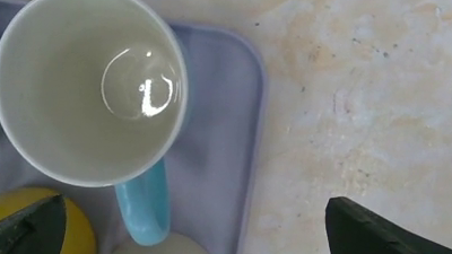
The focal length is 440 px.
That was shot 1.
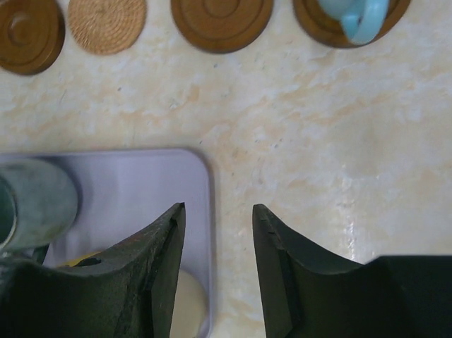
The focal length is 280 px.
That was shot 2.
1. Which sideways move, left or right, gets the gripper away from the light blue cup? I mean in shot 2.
left
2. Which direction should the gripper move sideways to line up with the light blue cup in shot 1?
left
